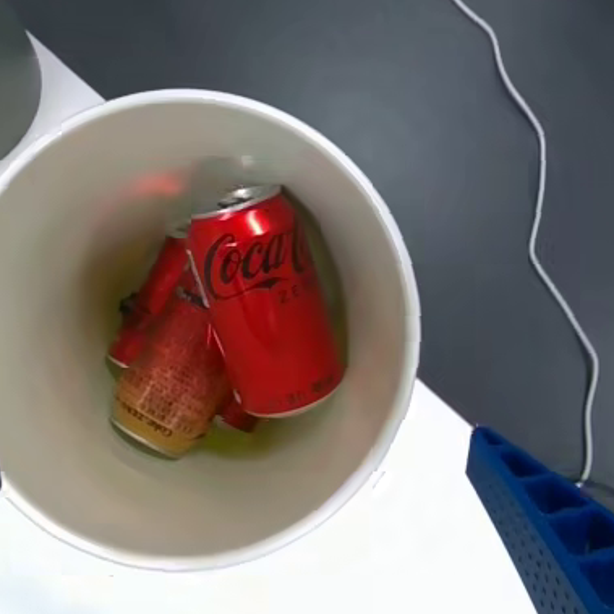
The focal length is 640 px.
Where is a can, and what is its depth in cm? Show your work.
Location: (258, 276)
Opposite edges: (230, 195), (301, 410)
Span in pixels = √((301 − 230)² + (410 − 195)²) = 226 px
Actual span ≈ 12.2 cm
Depth = focal length × actual span ÷ span in pixels = 640 × 12.2 ÷ 226 = 34.5 cm
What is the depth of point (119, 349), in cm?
44.9
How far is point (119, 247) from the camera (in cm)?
43.5
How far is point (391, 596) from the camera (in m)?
0.47
